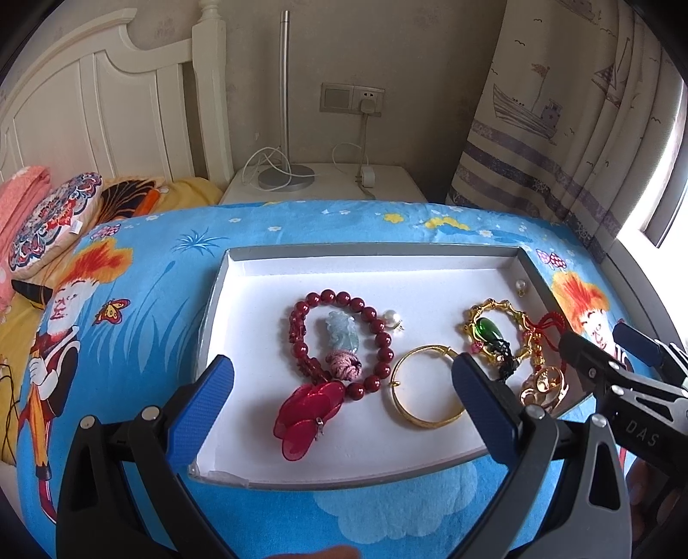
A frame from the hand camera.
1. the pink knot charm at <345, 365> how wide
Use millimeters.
19mm.
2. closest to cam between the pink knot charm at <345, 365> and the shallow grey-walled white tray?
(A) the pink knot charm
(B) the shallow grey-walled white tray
A
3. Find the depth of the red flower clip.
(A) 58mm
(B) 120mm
B
